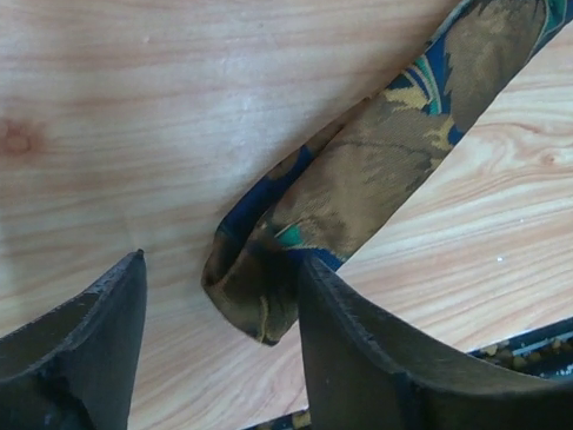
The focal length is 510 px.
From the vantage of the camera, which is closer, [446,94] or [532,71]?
[446,94]

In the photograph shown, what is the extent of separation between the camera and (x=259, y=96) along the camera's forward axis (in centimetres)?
15.0

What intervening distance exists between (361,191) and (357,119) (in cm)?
2.1

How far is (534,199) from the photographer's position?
0.680 ft

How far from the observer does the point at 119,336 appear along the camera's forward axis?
105 mm

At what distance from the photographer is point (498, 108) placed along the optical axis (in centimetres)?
18.7

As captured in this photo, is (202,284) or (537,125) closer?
(202,284)

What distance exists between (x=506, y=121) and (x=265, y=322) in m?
0.114

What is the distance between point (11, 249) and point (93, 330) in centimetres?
6.4

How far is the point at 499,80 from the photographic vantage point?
16.2cm

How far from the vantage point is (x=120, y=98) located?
134 mm

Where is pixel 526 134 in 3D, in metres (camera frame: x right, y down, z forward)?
(0.087, -0.029, 0.196)

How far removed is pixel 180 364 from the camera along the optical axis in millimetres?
166

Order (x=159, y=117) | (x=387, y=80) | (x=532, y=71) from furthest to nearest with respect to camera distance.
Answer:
(x=532, y=71)
(x=387, y=80)
(x=159, y=117)

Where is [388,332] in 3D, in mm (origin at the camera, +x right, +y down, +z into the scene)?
(18, 21, 94)

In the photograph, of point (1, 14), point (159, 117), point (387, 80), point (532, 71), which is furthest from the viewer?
point (532, 71)

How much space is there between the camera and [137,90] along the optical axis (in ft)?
0.444

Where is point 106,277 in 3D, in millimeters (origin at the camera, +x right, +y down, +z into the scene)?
(-44, 15, 120)

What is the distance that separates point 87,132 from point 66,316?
60 mm

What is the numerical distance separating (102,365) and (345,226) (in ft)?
0.272

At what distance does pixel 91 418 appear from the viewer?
83 millimetres

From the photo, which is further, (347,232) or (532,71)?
(532,71)

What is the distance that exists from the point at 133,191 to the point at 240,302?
0.145 feet
